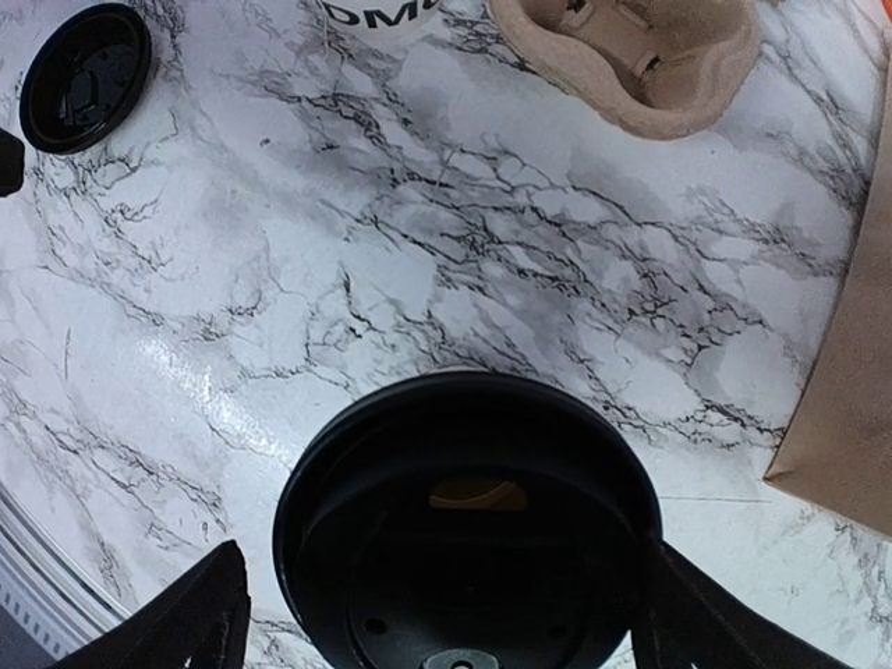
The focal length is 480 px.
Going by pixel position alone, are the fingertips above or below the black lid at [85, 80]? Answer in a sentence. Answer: The fingertips appear below the black lid at [85, 80] in the picture.
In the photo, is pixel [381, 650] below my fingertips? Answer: Yes.
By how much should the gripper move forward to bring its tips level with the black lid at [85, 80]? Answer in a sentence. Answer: In the pointing direction, the distance still to close between the jaws and the black lid at [85, 80] is 178 mm.
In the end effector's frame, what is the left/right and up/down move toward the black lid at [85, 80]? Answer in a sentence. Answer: For a straight-on approach to the black lid at [85, 80], shift the end effector 197 mm to the left and 129 mm up.
